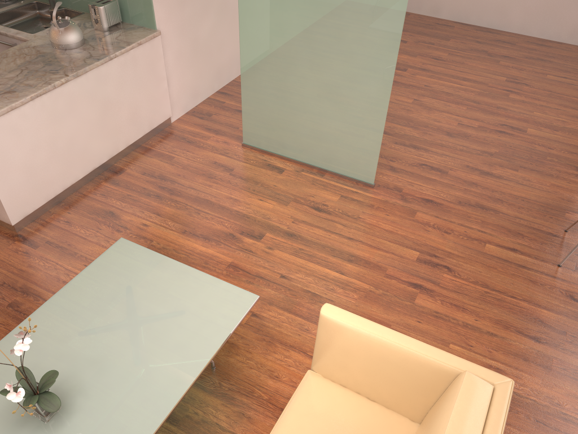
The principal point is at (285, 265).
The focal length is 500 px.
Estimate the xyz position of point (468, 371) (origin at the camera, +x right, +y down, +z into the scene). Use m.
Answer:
(0.74, 0.43, 2.01)

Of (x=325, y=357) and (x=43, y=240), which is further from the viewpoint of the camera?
(x=43, y=240)

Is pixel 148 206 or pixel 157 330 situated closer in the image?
pixel 157 330

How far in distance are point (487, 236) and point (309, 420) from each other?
2370 millimetres

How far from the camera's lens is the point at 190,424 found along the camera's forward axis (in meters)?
2.70

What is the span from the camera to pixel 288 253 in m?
3.68

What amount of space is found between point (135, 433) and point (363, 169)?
2.94 m

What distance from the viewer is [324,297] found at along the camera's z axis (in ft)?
11.1

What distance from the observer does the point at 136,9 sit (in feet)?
14.0

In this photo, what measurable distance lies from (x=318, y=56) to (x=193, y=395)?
8.65 feet

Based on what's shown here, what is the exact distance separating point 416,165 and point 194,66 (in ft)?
7.87

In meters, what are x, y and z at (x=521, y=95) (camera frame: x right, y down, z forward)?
(2.67, -1.92, 5.63)

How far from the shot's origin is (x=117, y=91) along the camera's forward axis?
413 centimetres

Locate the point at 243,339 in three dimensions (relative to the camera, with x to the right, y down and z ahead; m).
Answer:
(-0.26, 0.46, 3.12)

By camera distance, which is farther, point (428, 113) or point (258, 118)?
point (428, 113)

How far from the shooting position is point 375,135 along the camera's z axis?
3986 millimetres

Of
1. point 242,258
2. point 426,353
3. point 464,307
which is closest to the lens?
point 426,353

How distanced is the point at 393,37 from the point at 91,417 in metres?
3.03

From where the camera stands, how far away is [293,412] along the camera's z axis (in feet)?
7.57

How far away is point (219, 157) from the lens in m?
4.56

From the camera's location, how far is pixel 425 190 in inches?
169

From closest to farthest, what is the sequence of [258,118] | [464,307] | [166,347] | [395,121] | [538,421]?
[166,347]
[538,421]
[464,307]
[258,118]
[395,121]

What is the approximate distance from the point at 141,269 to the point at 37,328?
596 millimetres
